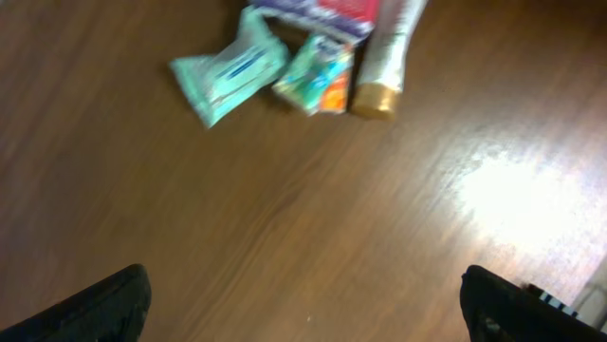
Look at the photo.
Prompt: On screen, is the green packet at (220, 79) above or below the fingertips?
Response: The green packet at (220, 79) appears above the fingertips in the image.

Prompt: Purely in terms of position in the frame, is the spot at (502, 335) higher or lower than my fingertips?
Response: In the frame, the spot at (502, 335) appears lower than the fingertips.

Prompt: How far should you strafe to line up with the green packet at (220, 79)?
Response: 8.9 centimeters to the left, approximately.

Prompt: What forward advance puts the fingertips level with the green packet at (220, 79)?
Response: 27.0 centimeters.

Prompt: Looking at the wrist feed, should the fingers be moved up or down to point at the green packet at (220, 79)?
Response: The gripper should go up.

